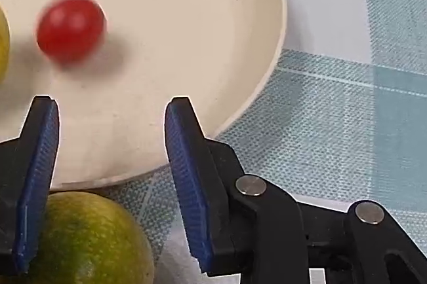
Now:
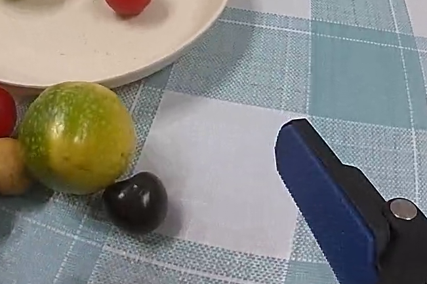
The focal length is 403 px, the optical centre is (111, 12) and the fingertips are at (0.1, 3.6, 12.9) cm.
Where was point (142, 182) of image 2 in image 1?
out of view
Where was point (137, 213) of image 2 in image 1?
out of view
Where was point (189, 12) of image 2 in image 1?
[223, 56]
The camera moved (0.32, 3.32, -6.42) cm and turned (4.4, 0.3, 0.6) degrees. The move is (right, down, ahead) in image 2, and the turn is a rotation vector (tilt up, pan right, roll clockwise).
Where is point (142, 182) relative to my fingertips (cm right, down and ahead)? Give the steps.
In image 1: out of view, so can't triangulate
Depth by eye ≈ 14.7 cm
Right of the camera ≈ 1.2 cm
Down from the camera ≈ 6.6 cm
Offset = (right, down, depth) - fingertips = (1.2, 6.6, 14.7) - (0.1, 3.6, 12.9) = (1.1, 3.0, 1.8) cm
Is that point where the fingertips would close? no
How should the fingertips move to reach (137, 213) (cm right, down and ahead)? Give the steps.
In image 1: out of view, so can't triangulate
Depth by eye ≈ 14.0 cm
Right of the camera ≈ 1.0 cm
Down from the camera ≈ 7.7 cm
Offset = (right, down, depth) - fingertips = (1.0, 7.7, 14.0) - (0.1, 3.6, 12.9) = (0.9, 4.1, 1.1) cm
Is that point where the fingertips would close? no
